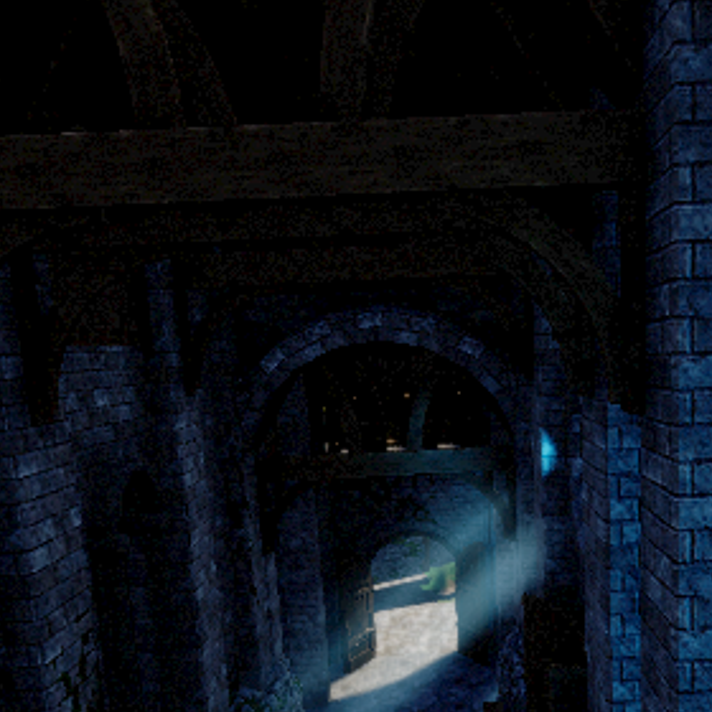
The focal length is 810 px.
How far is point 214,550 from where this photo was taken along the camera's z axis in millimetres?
12283

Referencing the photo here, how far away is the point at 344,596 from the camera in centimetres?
2138

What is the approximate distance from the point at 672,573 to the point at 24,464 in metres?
4.87

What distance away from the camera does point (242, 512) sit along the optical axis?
13137mm

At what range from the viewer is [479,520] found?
877 inches

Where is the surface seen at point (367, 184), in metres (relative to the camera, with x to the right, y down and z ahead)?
(0.10, -0.92, 4.83)

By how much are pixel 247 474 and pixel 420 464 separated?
291 cm

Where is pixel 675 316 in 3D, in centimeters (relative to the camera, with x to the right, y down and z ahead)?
(165, -19, 410)

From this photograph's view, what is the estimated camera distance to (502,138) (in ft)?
15.6

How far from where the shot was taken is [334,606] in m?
22.3

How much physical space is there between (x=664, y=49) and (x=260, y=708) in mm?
11691

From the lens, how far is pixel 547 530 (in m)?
9.77

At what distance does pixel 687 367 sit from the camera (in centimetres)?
408

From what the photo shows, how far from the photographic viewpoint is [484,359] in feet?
42.4

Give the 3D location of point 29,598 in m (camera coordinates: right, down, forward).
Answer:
(-2.49, 1.92, 6.42)

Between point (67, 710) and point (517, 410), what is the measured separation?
8.10 meters
